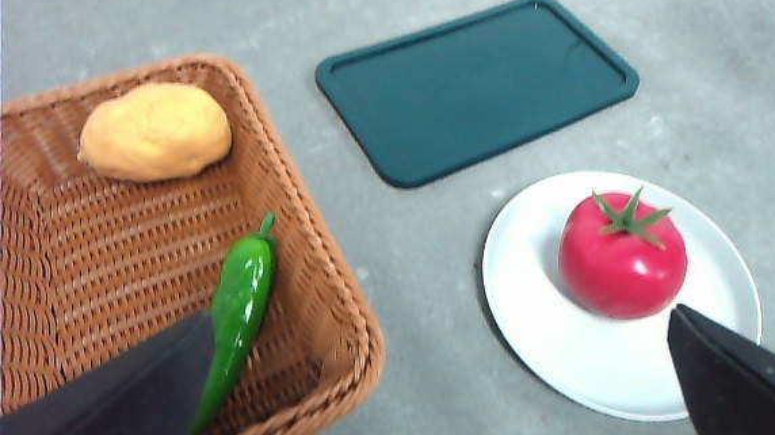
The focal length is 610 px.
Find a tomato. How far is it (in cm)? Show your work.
Position in the image: (621, 244)
Opposite edges: (558, 260), (685, 249)
Apparent span = sqrt((685 - 558)^2 + (260 - 249)^2) = 127 px
True span: about 7.8 cm
Distance = focal length * true span / apparent span = 610 * 7.8 / 127 = 37.5 cm
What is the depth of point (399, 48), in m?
0.581
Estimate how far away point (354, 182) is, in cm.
47.8
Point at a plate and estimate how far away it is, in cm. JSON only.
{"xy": [610, 365], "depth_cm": 39.6}
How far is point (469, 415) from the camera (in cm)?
37.1
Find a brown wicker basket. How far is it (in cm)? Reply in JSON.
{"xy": [106, 258], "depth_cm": 40.6}
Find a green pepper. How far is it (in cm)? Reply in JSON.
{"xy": [239, 301], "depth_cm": 36.2}
